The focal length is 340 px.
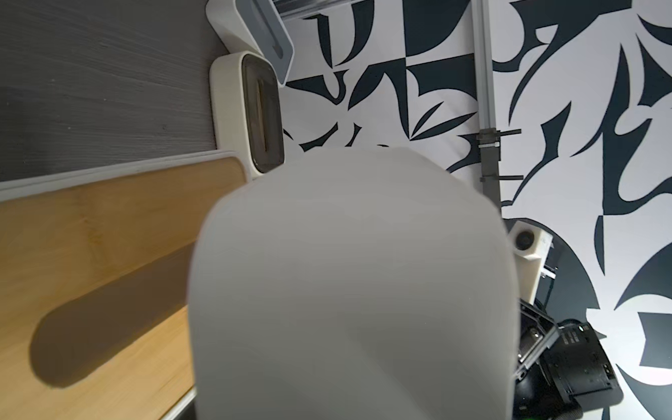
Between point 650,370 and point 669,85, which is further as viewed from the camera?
point 650,370

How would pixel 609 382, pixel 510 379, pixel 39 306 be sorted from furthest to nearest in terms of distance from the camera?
1. pixel 609 382
2. pixel 39 306
3. pixel 510 379

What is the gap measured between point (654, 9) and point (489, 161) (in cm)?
34.7

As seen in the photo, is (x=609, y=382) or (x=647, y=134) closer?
(x=609, y=382)

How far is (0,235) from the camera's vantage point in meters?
0.117

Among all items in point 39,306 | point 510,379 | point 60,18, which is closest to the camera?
point 510,379

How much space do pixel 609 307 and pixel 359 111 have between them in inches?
23.90

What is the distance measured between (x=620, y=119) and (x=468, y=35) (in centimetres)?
30.8

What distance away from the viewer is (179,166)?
18.9 cm

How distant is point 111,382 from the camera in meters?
0.150

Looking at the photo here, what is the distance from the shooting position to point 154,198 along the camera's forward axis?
0.570 feet

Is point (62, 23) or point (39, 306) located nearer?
point (39, 306)

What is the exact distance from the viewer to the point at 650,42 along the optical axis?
0.565m

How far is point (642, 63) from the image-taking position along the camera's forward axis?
57.2cm

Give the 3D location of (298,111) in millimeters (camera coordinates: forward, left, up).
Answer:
(819, 91, 226)

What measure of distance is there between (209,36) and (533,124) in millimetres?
614

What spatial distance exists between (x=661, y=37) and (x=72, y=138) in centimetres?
88.7

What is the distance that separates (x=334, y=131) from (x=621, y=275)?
62.1cm

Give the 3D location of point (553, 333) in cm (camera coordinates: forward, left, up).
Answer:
(27.6, -17.7, -9.4)

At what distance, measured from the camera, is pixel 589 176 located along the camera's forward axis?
617mm

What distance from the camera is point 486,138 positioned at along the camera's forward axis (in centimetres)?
65.2

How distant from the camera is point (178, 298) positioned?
187 mm

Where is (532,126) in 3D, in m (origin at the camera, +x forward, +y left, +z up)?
(0.642, -0.378, 0.150)
